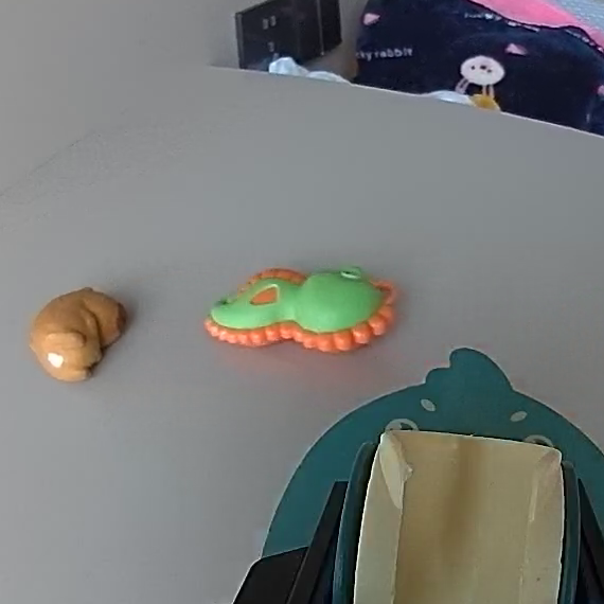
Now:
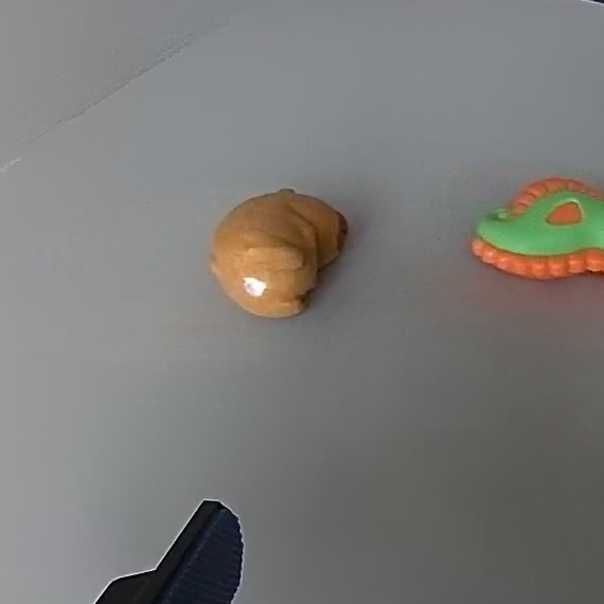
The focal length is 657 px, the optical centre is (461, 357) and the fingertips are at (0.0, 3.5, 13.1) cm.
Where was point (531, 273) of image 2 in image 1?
[242, 343]
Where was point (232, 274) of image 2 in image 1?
[41, 351]
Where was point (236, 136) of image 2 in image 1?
[72, 238]
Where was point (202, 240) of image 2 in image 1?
[26, 327]
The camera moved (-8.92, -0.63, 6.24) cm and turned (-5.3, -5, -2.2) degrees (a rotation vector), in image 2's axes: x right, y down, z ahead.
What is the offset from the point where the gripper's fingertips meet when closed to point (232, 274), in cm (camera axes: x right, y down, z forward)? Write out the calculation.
Match in image 1: (41, 351)
Lens distortion: too large to triangulate
Depth ≈ 18.5 cm
Right of the camera ≈ -6.8 cm
Down from the camera ≈ -2.5 cm
From the fingertips = (right, down, depth) - fingertips = (-6.8, -2.5, 18.5) - (0.0, 3.5, 13.1) = (-6.8, -6.0, 5.4) cm
Between the fingers? no
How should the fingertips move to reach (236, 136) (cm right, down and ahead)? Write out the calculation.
Match in image 1: (72, 238)
Lens distortion: too large to triangulate
Depth ≈ 27.2 cm
Right of the camera ≈ -10.1 cm
Down from the camera ≈ -10.0 cm
From the fingertips = (right, down, depth) - fingertips = (-10.1, -10.0, 27.2) - (0.0, 3.5, 13.1) = (-10.1, -13.5, 14.1) cm
Between the fingers? no
